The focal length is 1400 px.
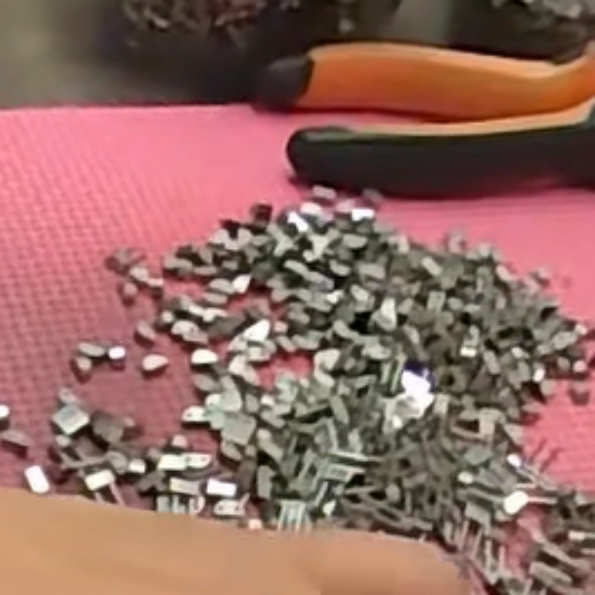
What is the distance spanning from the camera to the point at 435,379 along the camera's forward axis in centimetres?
33.6

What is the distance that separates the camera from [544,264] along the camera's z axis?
397 mm

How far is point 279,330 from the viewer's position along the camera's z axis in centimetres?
34.4

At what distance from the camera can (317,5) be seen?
442 millimetres

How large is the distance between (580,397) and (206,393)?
0.10 m

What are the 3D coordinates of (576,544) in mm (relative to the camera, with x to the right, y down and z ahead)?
(61, 55, 311)

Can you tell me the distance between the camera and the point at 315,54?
1.399 feet

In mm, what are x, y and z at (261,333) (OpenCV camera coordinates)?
(-9, 9, 341)

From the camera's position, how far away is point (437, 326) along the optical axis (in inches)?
13.68

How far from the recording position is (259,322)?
0.34 metres

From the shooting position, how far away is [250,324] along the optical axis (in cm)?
34.2

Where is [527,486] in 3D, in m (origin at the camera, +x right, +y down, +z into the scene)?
(0.052, 0.043, 0.319)

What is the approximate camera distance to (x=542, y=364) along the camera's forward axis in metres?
0.35

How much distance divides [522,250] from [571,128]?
44 millimetres
